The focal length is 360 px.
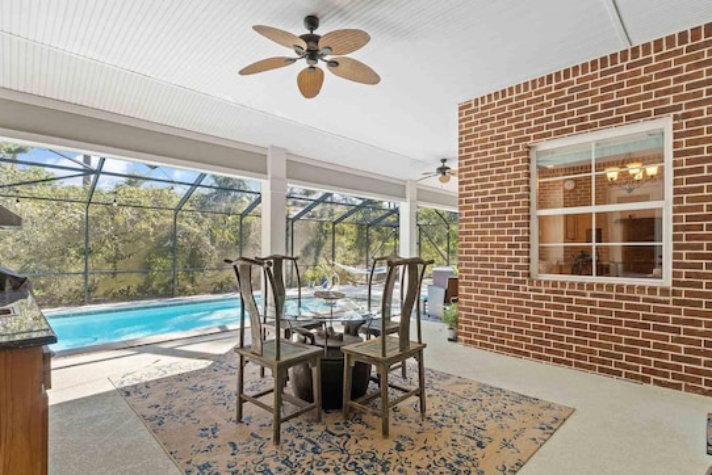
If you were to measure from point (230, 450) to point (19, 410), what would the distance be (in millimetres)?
1175

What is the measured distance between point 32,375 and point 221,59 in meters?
3.07

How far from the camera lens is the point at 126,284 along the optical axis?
870 centimetres

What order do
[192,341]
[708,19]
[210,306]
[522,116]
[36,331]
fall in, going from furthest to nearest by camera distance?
[210,306]
[192,341]
[522,116]
[708,19]
[36,331]

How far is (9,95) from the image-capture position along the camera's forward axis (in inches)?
152

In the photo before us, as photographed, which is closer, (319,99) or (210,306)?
(319,99)

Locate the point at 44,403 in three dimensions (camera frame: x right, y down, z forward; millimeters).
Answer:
(-1198, 640, 1386)

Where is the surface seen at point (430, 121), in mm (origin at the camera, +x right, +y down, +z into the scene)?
(1047, -1629, 5175)

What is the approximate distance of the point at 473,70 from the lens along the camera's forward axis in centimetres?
367

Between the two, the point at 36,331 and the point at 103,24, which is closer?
the point at 36,331

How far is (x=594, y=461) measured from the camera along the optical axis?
2.00m

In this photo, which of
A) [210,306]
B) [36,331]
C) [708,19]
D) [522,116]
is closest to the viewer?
[36,331]

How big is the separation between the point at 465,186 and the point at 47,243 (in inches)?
357

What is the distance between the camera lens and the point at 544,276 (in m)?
3.81

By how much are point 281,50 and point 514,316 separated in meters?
3.57

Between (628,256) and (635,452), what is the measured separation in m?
1.89

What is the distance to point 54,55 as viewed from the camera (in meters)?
3.36

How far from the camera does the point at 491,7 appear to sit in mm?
2711

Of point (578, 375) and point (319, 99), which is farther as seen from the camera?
point (319, 99)

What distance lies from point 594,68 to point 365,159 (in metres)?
4.18

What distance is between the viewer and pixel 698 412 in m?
2.56

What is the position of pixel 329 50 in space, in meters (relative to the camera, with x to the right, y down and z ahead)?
(-0.20, -1.43, 2.84)

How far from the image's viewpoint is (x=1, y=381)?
1.24m
